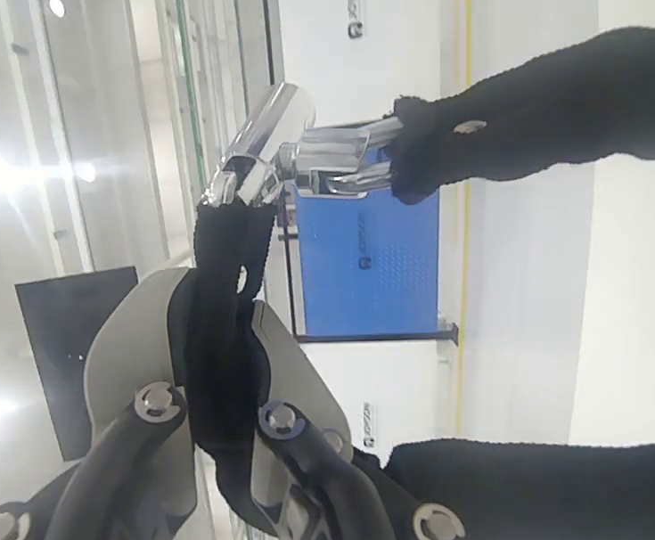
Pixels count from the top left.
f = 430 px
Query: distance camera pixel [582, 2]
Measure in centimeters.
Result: 165.7 cm
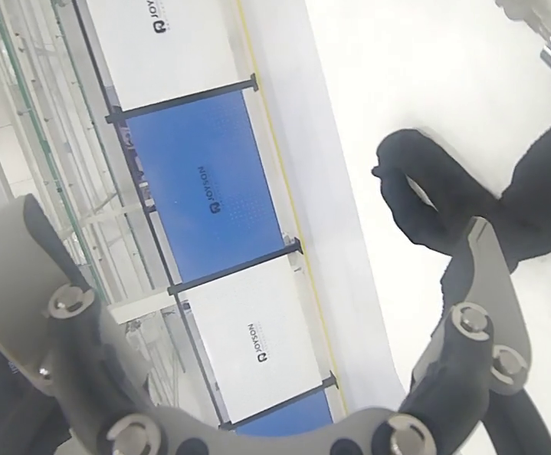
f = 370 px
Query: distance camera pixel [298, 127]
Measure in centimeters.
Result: 244.4 cm
